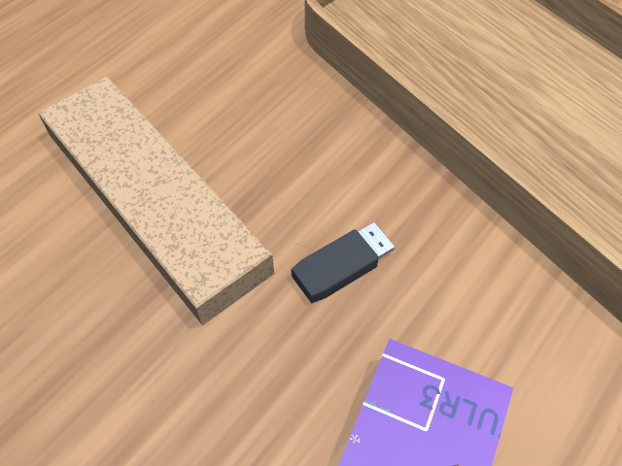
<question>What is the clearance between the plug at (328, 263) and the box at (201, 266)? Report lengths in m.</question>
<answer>0.007 metres.</answer>
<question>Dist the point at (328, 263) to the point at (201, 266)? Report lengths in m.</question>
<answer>0.049 metres.</answer>
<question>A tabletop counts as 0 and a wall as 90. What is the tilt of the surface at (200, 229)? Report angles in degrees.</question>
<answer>0°.</answer>
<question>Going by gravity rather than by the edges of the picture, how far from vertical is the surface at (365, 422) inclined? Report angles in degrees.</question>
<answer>90°.</answer>
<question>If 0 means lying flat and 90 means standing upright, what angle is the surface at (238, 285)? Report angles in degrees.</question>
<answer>90°.</answer>
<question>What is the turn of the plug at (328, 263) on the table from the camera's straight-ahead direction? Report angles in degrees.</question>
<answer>57°.</answer>
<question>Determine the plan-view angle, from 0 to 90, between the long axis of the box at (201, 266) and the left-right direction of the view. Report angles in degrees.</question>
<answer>50°.</answer>
